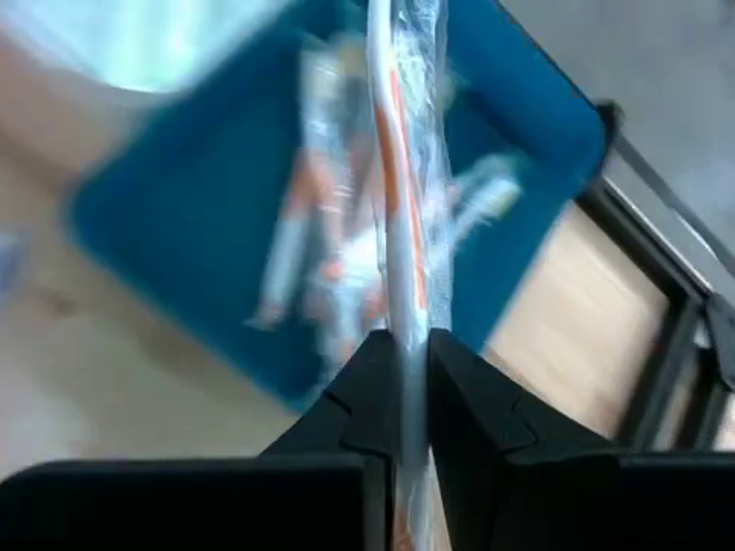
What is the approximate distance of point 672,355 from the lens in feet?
1.21

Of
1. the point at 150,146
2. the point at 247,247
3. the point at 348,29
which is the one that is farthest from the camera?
the point at 348,29

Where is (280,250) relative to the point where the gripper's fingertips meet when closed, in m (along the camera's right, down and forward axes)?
(-0.059, -0.032, 0.167)

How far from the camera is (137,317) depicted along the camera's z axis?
0.832 ft

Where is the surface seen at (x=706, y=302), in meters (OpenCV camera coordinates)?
(0.266, 0.021, 0.386)

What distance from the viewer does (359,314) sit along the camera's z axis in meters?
0.26

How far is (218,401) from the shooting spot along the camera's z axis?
0.857 feet

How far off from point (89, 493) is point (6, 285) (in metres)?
0.25

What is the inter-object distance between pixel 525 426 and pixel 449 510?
27 mm

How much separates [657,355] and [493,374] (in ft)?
1.17

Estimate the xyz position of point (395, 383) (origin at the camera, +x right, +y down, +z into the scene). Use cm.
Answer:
(0.5, 1.7, 8.0)

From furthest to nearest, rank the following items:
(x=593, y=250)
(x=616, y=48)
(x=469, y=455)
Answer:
(x=616, y=48) → (x=593, y=250) → (x=469, y=455)

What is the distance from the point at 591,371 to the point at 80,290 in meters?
0.33

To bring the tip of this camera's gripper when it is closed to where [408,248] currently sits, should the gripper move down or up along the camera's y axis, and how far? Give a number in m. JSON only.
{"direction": "up", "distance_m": 0.024}

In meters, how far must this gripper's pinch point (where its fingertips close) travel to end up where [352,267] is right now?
0.15

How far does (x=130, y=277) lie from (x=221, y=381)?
0.07m

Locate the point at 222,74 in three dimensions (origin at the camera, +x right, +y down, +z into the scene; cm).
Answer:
(-6.7, -9.3, 23.1)

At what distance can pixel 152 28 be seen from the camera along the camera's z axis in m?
0.24

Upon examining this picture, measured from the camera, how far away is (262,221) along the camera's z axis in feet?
0.93

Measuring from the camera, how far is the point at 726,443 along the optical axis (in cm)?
38.1

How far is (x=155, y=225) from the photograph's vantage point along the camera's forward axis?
0.861 ft

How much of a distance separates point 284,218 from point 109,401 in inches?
5.12

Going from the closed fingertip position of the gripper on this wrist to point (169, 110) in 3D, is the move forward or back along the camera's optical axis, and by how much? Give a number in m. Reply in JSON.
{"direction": "forward", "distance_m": 0.101}

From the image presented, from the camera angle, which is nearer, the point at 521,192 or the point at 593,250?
the point at 521,192

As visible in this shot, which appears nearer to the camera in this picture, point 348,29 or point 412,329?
point 412,329

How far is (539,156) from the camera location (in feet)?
1.14

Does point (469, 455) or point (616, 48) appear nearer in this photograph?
point (469, 455)
